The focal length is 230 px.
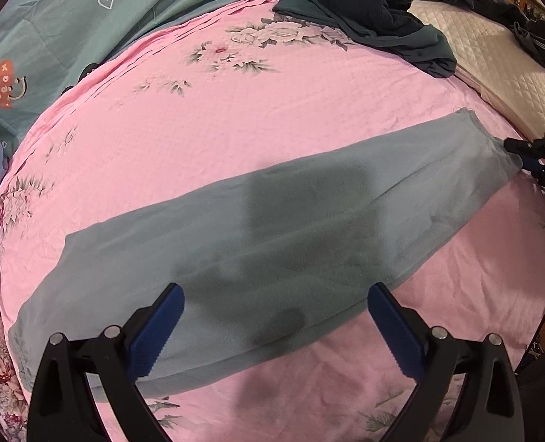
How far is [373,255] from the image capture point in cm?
14.3

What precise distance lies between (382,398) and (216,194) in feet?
0.655

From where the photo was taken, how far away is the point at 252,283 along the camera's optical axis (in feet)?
0.510

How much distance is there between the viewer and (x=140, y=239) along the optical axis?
17.8 cm

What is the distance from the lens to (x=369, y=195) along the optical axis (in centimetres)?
16.7

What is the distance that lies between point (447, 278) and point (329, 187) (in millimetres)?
120

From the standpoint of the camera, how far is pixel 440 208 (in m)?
0.151

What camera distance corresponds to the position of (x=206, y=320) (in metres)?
0.150

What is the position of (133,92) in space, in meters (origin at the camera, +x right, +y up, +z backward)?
(-0.225, 0.208, -0.279)

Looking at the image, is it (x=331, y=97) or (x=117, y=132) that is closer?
(x=331, y=97)

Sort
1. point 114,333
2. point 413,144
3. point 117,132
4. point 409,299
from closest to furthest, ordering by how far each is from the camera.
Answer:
point 114,333, point 409,299, point 413,144, point 117,132

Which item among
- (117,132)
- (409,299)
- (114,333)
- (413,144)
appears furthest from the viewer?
(117,132)

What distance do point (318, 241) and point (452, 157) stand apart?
16.5 cm

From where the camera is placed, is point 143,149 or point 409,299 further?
point 143,149

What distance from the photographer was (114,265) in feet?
0.571

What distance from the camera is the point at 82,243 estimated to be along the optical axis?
18.4cm

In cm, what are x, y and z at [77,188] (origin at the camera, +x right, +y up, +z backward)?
(-26.3, 4.4, -22.6)

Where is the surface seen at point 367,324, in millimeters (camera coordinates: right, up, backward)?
(64, -70, -136)

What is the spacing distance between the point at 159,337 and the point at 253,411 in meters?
0.101

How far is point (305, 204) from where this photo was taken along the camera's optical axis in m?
0.171

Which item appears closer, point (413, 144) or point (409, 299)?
point (409, 299)

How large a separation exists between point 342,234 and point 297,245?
32 millimetres

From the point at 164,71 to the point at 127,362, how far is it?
39.5 centimetres
